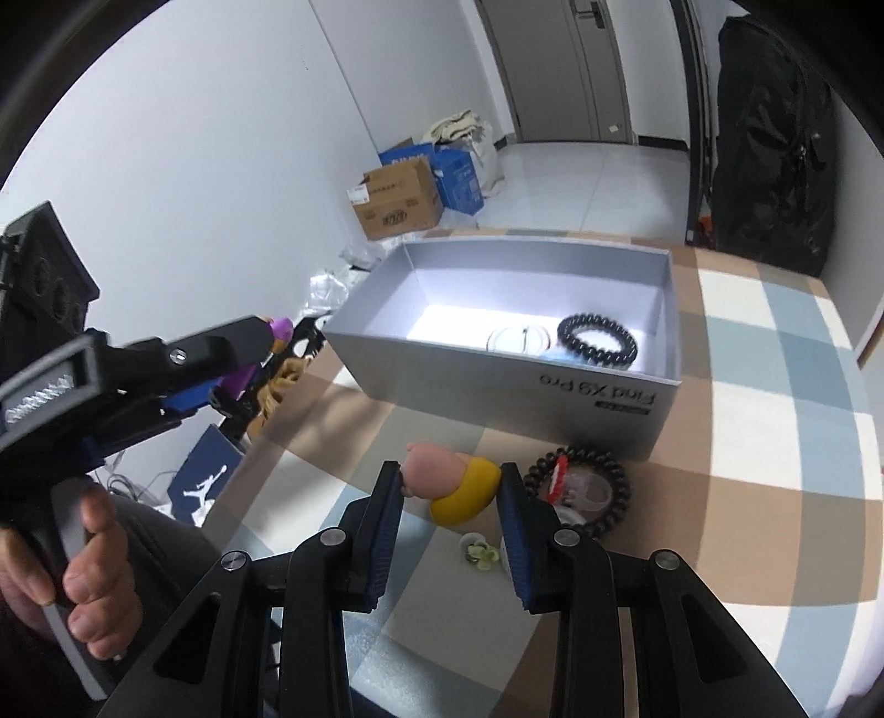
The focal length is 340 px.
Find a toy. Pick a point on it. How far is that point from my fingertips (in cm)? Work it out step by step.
Where the fingertips would meet: at (454, 477), depth ≈ 12.9 cm
Toy: at (458, 484), depth ≈ 10.9 cm
Forward = object depth - fingertip depth = 10.9 - 12.9 = -2.0 cm
Right of the fingertips ≈ 0.1 cm
Down from the fingertips ≈ -0.3 cm
Distance = √(forward² + right² + down²) = √((-2.0)² + 0.1² + (-0.3)²) = 2.0 cm
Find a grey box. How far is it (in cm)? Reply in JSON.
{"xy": [569, 402], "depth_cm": 13.7}
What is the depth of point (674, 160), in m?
1.350
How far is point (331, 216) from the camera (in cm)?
102.2
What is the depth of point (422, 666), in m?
0.113
